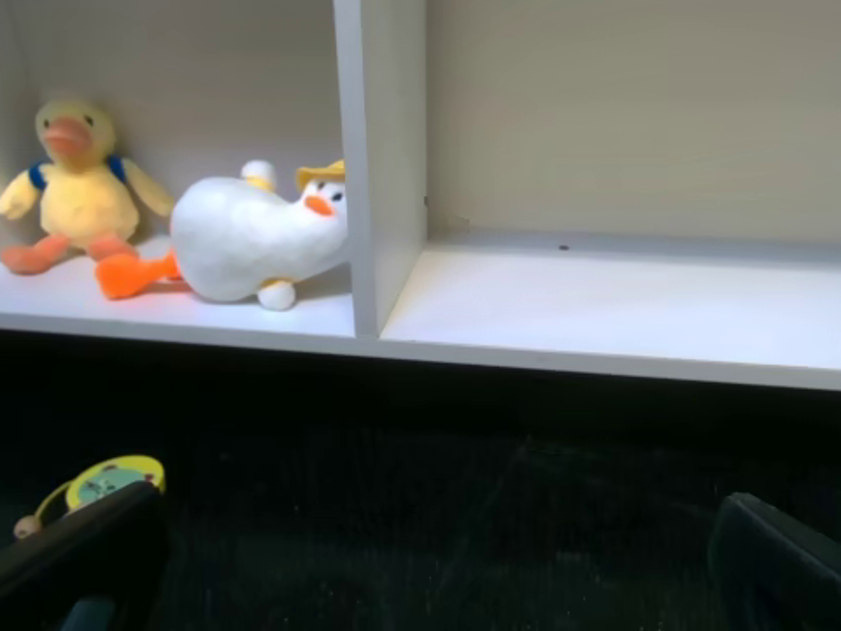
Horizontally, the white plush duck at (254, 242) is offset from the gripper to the left.
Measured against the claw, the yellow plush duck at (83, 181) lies left.
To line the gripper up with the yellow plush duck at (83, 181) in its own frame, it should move 268 millimeters to the left and 34 millimeters down.
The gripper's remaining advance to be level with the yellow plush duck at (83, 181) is 337 millimeters.
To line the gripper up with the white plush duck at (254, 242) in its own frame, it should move 113 millimeters to the left and 45 millimeters down.
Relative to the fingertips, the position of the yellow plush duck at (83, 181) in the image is higher.
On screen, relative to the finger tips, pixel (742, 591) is lower.
